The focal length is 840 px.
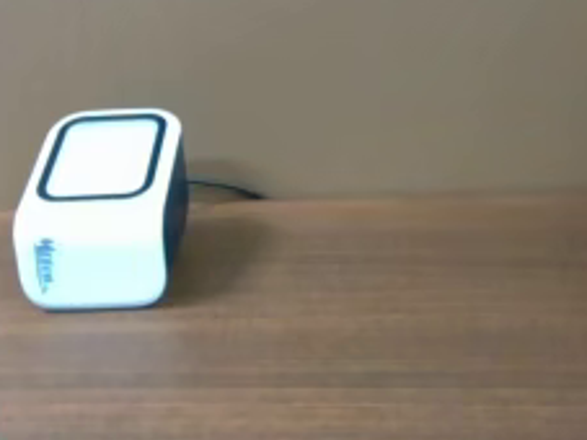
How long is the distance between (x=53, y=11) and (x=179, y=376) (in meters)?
0.30

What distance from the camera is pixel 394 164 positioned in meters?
0.64

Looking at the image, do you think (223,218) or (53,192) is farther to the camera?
(223,218)

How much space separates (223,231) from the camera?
2.003 feet

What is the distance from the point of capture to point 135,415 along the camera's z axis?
16.79 inches

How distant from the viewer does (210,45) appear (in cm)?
61.0

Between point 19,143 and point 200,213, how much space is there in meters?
0.15

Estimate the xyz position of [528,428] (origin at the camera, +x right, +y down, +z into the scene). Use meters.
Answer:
(0.111, 0.098, 0.388)

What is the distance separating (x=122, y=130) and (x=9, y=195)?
0.16 m

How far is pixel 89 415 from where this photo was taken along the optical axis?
0.43 meters

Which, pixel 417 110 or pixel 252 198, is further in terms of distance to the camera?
pixel 252 198

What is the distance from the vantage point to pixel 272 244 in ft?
1.91

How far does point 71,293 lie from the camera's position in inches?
20.52

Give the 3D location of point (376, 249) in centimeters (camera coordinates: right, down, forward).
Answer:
(5.7, 2.0, 56.5)

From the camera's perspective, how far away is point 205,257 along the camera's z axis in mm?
575

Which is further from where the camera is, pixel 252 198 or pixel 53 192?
pixel 252 198

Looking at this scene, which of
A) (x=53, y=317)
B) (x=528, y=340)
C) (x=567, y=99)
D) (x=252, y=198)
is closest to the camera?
(x=528, y=340)

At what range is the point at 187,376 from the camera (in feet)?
1.48

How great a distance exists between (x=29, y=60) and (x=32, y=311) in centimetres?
20.0

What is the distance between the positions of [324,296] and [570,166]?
0.24 meters

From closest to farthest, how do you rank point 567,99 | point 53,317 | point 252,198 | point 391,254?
point 53,317 → point 391,254 → point 567,99 → point 252,198

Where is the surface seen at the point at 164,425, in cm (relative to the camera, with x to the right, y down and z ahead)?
(-6.2, 10.0, 41.8)

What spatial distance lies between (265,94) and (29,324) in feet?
0.76
